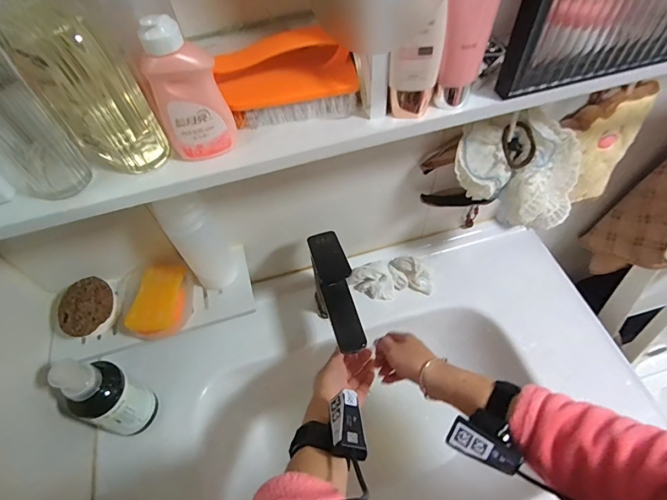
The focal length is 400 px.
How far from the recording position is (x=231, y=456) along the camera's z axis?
2.042 feet

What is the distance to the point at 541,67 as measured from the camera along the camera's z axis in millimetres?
357

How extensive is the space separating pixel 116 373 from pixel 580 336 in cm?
69.4

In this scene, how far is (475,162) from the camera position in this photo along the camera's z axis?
0.53 m

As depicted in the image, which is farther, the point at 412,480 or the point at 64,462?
the point at 412,480

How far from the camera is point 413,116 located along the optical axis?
1.208ft

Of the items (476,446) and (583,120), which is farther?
(583,120)

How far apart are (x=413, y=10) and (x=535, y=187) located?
0.32 metres

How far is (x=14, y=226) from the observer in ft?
1.10

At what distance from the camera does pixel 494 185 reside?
513mm

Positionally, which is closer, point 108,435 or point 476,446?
point 476,446

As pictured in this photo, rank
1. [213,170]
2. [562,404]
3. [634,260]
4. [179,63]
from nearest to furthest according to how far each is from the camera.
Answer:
1. [179,63]
2. [213,170]
3. [562,404]
4. [634,260]

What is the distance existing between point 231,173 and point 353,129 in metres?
0.12

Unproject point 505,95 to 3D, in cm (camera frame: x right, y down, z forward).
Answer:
(15.6, -14.1, 36.8)

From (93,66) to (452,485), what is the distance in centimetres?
76.0

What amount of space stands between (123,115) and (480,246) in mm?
616

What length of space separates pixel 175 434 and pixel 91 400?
14.8cm

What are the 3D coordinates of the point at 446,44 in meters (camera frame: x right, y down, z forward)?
(0.089, -0.162, 0.318)

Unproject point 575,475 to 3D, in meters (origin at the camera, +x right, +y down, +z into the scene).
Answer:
(0.219, 0.204, 0.367)

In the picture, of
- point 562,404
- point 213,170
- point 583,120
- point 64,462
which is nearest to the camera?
point 213,170

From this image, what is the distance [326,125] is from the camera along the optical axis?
1.221ft

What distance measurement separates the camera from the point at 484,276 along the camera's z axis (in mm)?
728

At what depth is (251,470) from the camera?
63.0 centimetres
